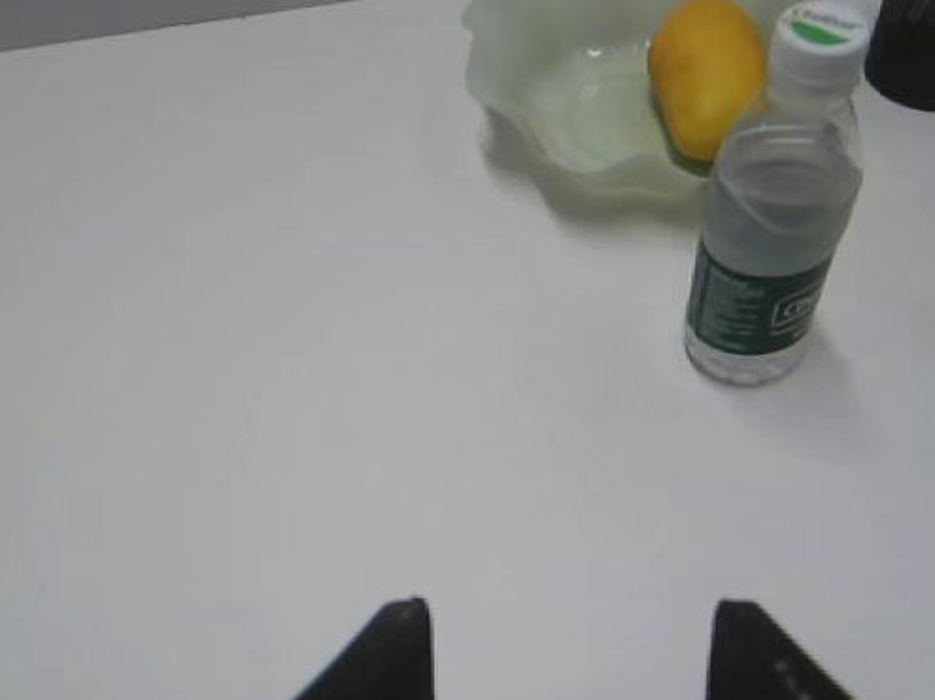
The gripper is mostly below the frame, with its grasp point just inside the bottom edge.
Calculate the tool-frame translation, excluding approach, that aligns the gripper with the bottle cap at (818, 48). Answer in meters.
Right by 0.085m and up by 0.079m.

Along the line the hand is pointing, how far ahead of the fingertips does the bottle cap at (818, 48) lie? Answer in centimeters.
23.4cm.

